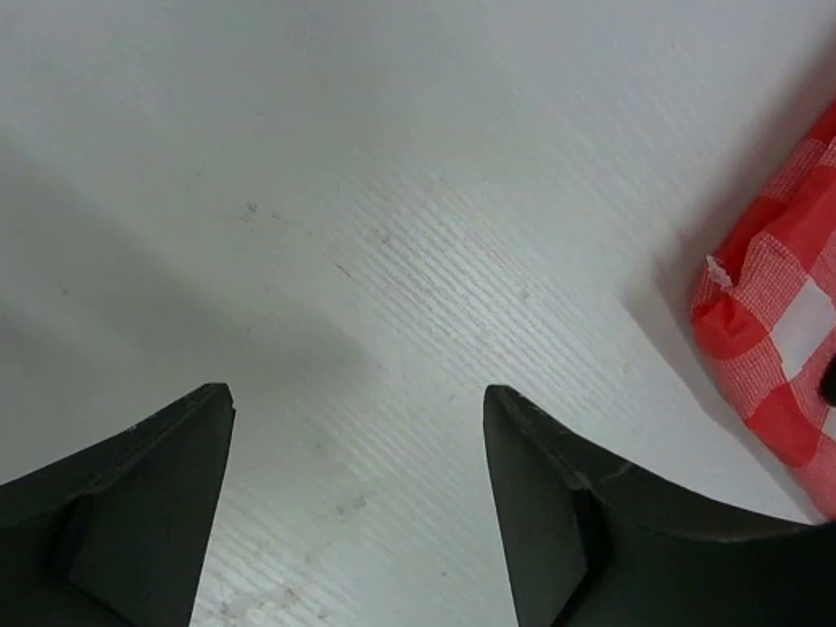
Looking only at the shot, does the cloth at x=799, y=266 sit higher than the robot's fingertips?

Yep.

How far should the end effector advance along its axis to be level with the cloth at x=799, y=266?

0.059 meters forward.

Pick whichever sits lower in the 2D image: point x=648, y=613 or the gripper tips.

Point x=648, y=613.

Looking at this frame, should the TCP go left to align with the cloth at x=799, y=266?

Nope

